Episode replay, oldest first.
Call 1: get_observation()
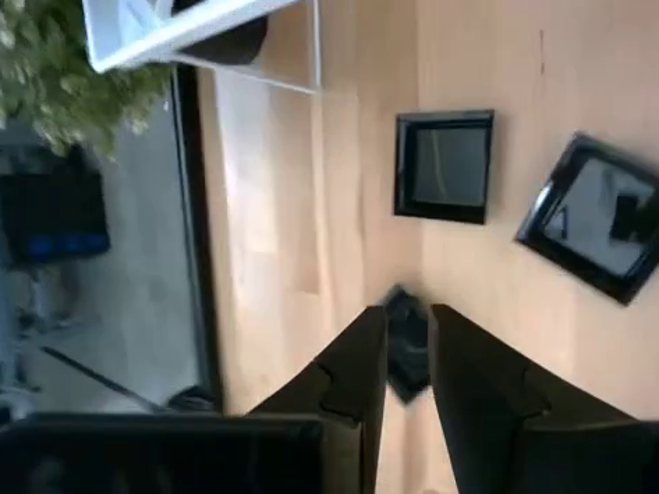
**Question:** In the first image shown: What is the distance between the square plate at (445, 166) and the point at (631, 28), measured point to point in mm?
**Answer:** 113 mm

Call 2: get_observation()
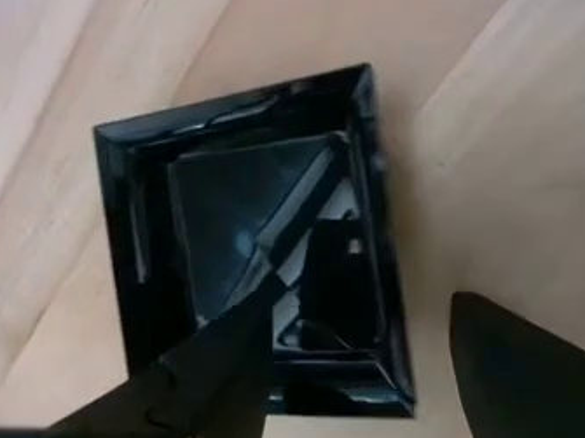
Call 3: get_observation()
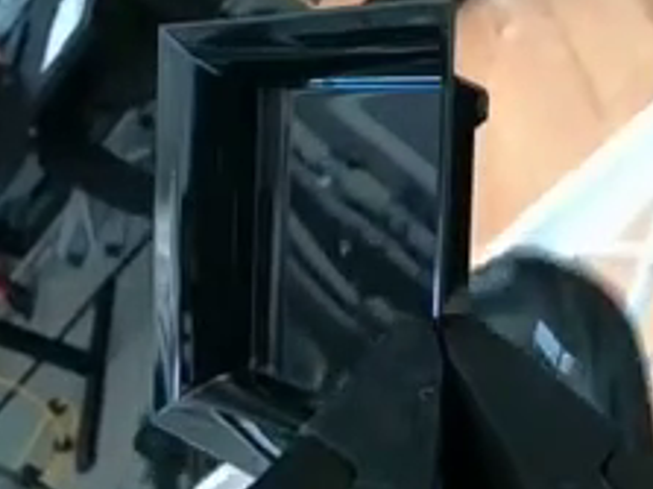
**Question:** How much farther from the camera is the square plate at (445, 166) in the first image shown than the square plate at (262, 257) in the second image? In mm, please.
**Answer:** 157 mm

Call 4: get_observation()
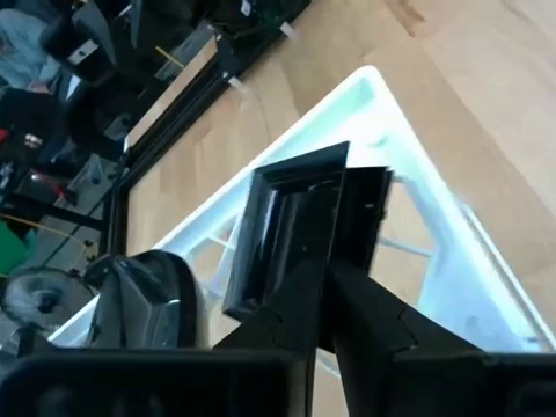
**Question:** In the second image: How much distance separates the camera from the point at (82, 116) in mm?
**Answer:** 137 mm

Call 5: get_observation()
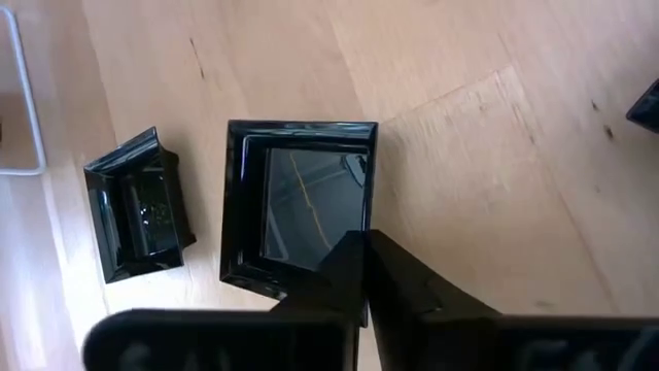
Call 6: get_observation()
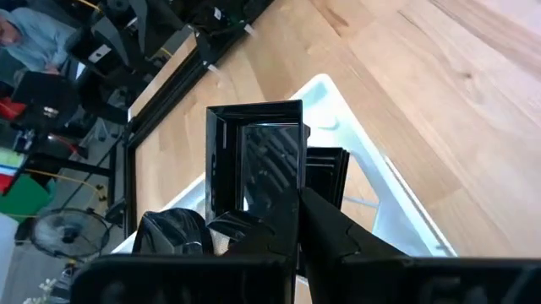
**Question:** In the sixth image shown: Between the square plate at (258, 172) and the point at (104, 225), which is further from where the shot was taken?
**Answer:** The point at (104, 225)

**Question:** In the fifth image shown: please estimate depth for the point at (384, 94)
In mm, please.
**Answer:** 111 mm

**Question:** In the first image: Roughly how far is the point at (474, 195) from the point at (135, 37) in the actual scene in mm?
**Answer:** 193 mm

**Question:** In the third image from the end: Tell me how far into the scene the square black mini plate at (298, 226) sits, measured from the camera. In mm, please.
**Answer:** 141 mm

